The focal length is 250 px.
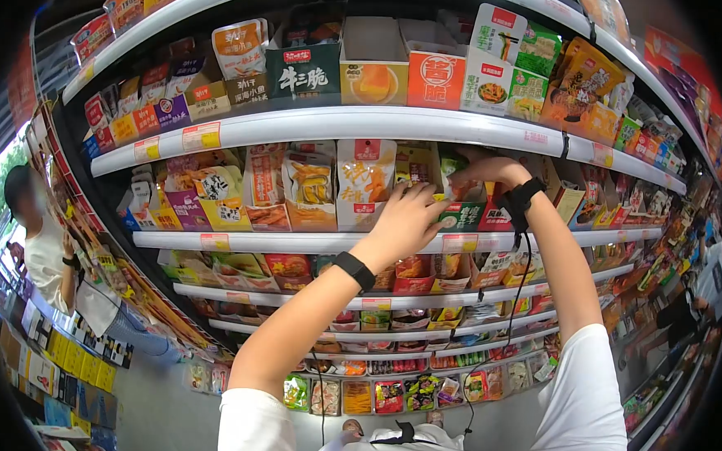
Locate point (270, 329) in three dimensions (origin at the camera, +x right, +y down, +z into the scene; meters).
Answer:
(-0.106, 0.122, 0.266)

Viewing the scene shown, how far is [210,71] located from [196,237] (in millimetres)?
325

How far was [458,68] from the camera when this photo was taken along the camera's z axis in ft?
0.793

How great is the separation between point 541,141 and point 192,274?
804 millimetres

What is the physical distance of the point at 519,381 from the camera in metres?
1.057

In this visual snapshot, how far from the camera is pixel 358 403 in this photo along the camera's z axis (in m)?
1.036

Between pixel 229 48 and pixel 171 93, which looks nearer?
pixel 229 48

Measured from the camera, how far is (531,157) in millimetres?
452

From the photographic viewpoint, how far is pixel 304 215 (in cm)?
41.0

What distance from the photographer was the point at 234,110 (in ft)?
0.982

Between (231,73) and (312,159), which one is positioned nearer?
(231,73)

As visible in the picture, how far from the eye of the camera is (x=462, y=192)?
41.9cm

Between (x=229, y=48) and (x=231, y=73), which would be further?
(x=231, y=73)

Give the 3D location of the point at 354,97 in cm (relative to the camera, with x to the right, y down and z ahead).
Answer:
(-0.8, -15.6, 28.0)

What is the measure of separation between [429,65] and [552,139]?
213mm

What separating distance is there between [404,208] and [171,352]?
5.124 feet

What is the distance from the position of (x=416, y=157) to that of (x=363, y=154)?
0.125 m

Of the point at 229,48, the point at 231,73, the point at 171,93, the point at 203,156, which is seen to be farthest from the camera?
the point at 203,156

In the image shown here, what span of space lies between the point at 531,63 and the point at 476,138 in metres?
0.144

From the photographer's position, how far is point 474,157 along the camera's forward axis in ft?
1.230

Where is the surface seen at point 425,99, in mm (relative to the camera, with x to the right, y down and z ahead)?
(79, -154, 275)

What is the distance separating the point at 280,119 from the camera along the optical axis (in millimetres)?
290

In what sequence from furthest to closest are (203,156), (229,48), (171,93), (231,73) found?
(203,156)
(171,93)
(231,73)
(229,48)
